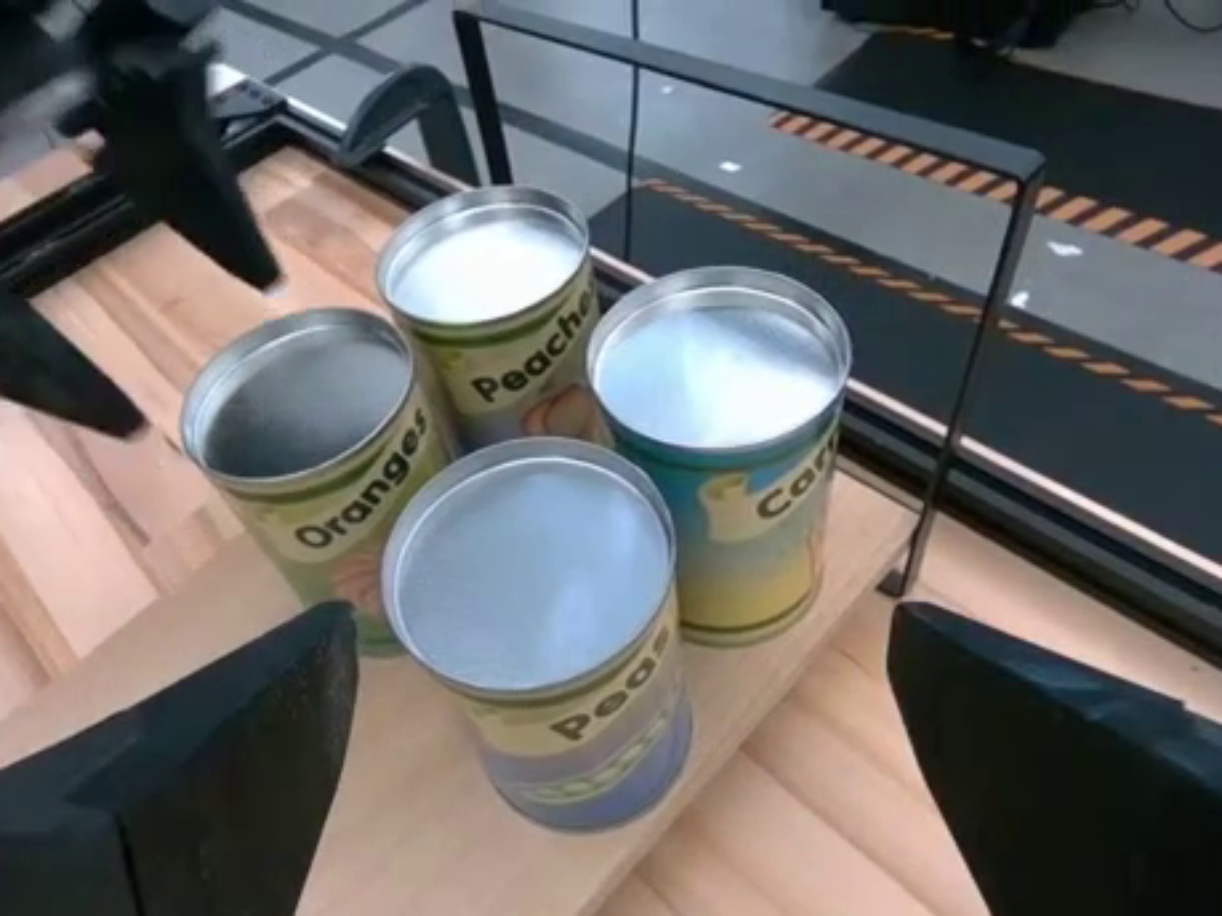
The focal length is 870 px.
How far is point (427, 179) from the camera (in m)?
0.545
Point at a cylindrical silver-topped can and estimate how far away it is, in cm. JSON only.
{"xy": [315, 443], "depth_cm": 23.3}
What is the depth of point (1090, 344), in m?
1.501
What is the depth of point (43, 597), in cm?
40.2
